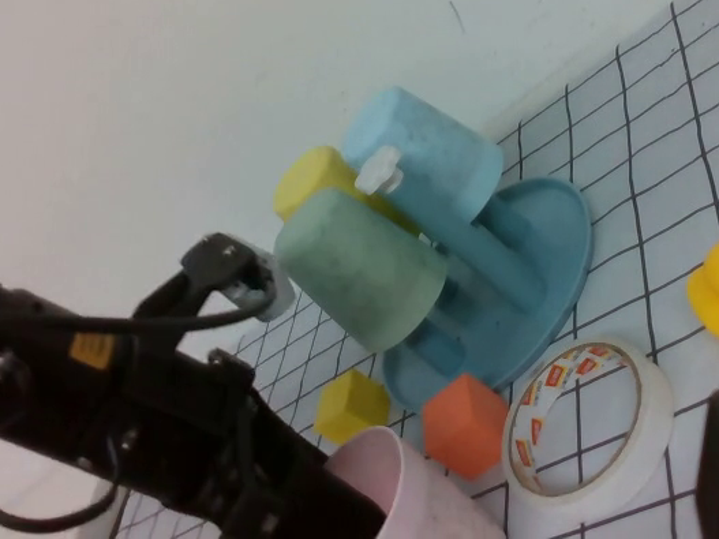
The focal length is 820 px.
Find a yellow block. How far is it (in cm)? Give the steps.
Location: (352, 405)
Endpoints: (315, 420), (384, 389)
Size in the image = √((384 - 315)² + (420 - 389)²) = 76 px
Real size ≈ 5.1 cm
Distance = focal length × real size / size in the image = 820 × 5.1 / 76 = 55.0 cm
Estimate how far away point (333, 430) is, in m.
0.56
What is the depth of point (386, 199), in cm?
51.5
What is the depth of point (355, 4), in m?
0.64
